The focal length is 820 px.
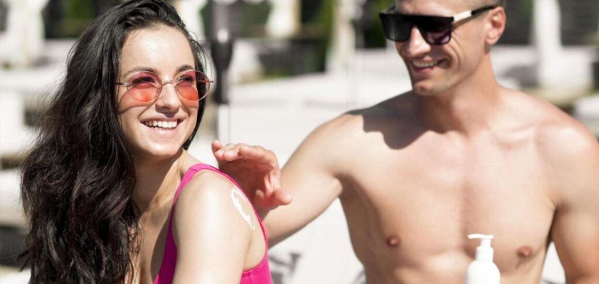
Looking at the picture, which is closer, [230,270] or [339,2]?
[230,270]

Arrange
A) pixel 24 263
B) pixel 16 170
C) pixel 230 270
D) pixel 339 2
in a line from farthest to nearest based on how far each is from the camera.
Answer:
pixel 339 2, pixel 16 170, pixel 24 263, pixel 230 270

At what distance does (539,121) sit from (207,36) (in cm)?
338

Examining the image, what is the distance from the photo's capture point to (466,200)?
2.48 meters

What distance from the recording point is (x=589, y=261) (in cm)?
241

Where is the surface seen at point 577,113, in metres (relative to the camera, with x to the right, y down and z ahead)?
(2.60, -0.27, 7.69)

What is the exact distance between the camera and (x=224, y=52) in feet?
13.6

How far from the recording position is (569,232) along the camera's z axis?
241cm

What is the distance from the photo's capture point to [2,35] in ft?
48.7

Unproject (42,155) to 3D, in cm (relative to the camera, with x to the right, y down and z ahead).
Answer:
(-66, 3, 211)

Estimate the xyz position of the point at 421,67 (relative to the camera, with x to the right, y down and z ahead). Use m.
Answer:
(0.34, -0.21, 2.32)

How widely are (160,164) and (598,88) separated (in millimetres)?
10618

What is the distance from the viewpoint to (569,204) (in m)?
2.40

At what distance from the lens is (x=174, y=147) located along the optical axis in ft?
6.25

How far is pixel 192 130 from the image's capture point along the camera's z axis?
2010 mm

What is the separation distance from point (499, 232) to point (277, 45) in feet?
46.7

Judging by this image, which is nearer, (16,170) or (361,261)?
(361,261)

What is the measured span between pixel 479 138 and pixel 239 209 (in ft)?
3.04

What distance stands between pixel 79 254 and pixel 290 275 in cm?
147

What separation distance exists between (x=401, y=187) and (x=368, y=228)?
0.19m

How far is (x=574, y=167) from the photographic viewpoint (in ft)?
7.84

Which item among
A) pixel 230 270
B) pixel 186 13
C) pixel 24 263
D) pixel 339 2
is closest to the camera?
pixel 230 270
